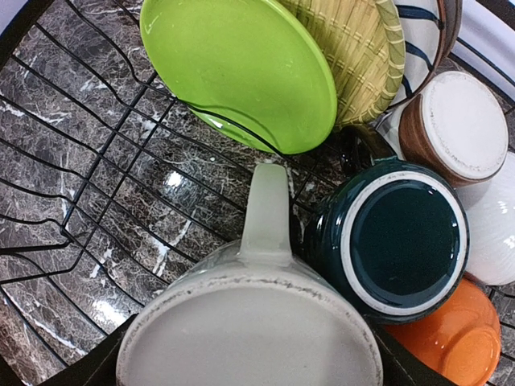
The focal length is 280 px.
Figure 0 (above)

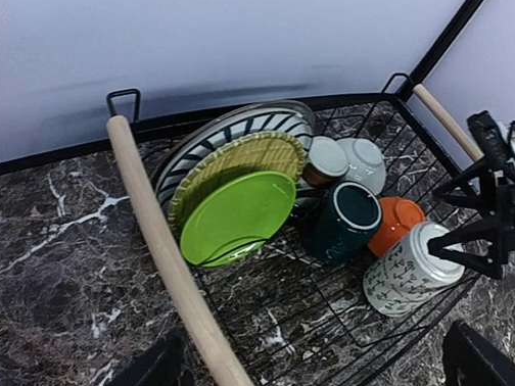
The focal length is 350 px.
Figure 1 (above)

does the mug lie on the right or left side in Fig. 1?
Right.
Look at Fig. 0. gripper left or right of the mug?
Left.
